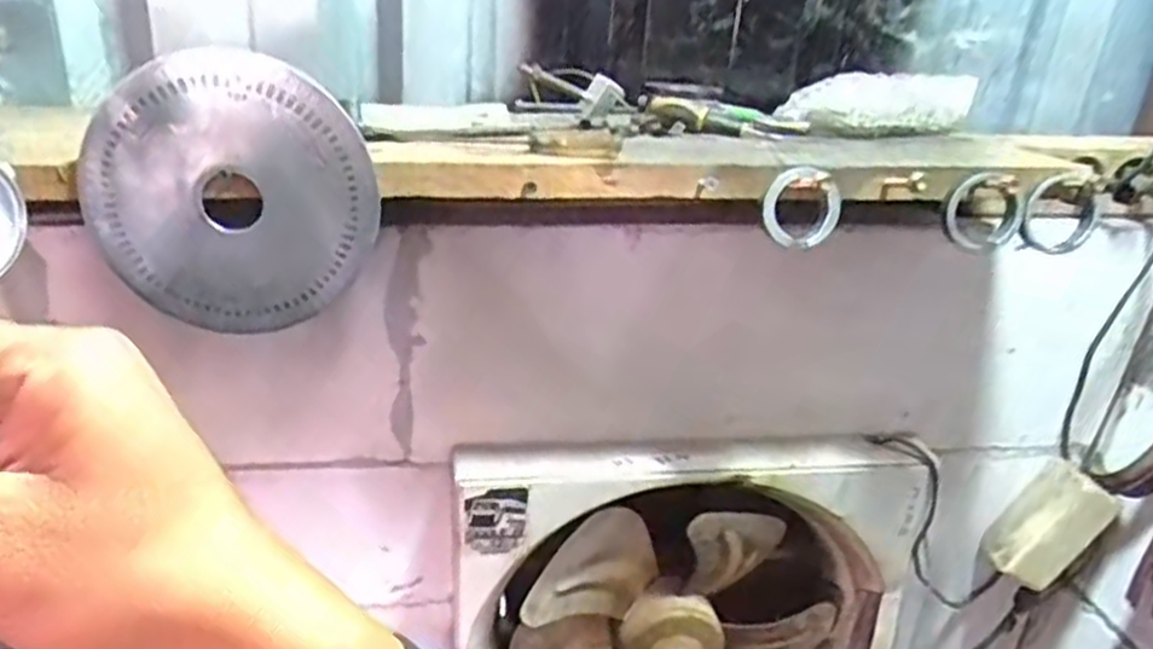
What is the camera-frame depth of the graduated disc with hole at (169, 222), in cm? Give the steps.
Edges: (77, 189), (379, 191)
Physical size parallel to the image plane ~ 17.4 cm
Apparent size = sqrt((379 - 77)**2 + (191 - 189)**2) = 302 px
Focal length ~ 860 px
Depth = focal length * physical size / apparent size = 860 * 17.4 / 302 = 49.5 cm
